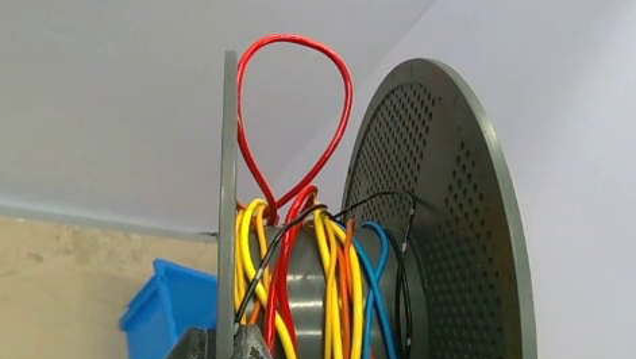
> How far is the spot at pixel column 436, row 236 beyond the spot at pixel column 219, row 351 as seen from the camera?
50 millimeters
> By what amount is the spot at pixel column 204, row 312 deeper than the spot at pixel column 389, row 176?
645 millimeters
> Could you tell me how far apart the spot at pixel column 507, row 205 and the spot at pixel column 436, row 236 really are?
30 millimeters
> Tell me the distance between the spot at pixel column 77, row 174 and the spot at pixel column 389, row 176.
757 millimeters
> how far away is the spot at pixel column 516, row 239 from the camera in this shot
134 millimeters
